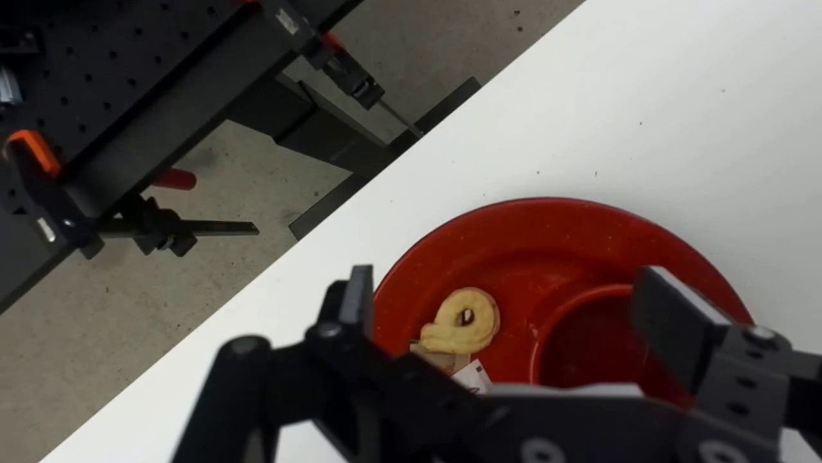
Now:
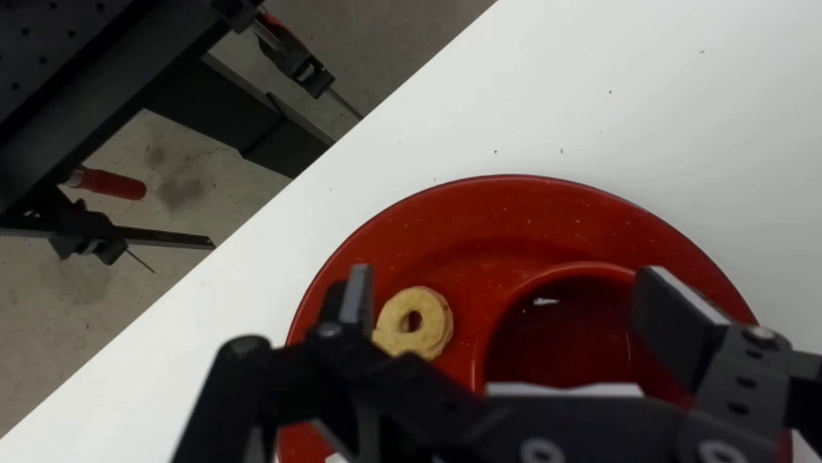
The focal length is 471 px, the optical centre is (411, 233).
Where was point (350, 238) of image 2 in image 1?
[414, 248]
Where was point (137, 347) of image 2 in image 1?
[220, 334]
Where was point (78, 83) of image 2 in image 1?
[162, 102]
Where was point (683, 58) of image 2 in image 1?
[706, 96]
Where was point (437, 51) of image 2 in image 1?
[446, 21]
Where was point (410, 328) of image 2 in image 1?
[463, 323]
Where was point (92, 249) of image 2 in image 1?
[169, 245]
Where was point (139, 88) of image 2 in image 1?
[219, 109]
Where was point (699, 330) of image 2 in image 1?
on the gripper
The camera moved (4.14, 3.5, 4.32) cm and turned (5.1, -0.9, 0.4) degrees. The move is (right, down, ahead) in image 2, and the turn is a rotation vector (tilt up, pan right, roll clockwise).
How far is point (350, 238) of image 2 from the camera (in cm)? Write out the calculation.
Same point in image 1: (414, 248)
Lens distortion: small
Without the rotation = (414, 248) rotated by (-5.1, 0.9, -0.4) degrees = (422, 290)
Shift in x = 422 - 350 = 72 px
Pixels from centre = 422 - 411 = 11 px
Depth = (focal length * move right - pixels from centre * move ahead) / shift = (471 * 4.14 - 11 * 4.32) / 72 = (1949.94 - 47.52) / 72 = 1902.42 / 72 = 26.4 cm
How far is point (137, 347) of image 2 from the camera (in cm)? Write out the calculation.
Same point in image 1: (220, 334)
Lens distortion: small
Without the rotation = (220, 334) rotated by (-5.1, 0.9, -0.4) degrees = (225, 379)
Shift in x = 225 - 137 = 88 px
Pixels from centre = 225 - 411 = -186 px
Depth = (focal length * move right - pixels from centre * move ahead) / shift = (471 * 4.14 - (-186) * 4.32) / 88 = (1949.94 - (-803.52)) / 88 = 2753.46 / 88 = 31.3 cm
